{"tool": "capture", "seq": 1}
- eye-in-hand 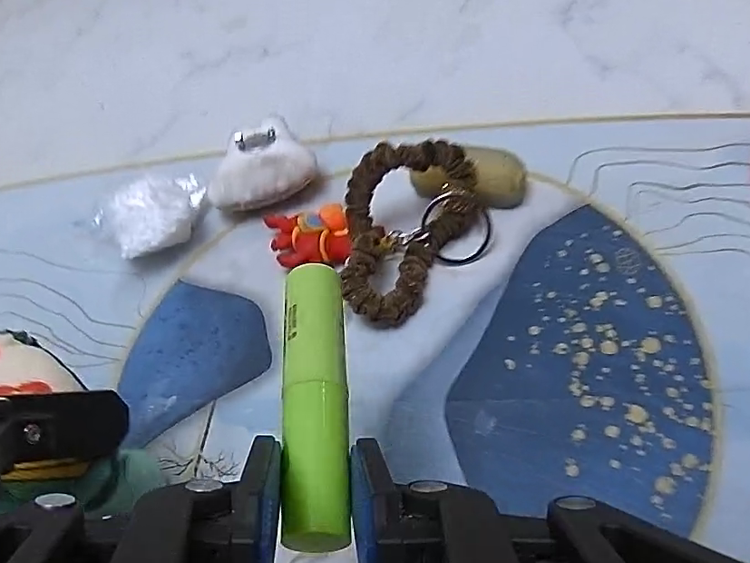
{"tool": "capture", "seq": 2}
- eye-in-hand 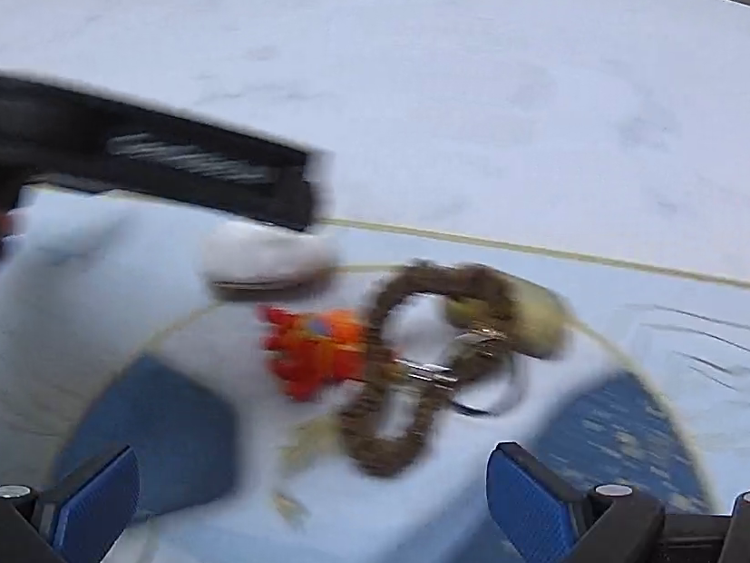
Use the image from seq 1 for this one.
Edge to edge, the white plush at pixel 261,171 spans 5.2 centimetres.
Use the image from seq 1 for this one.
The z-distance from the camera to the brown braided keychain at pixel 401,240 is 29.2 centimetres.
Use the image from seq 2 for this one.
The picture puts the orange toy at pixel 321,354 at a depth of 24.9 centimetres.
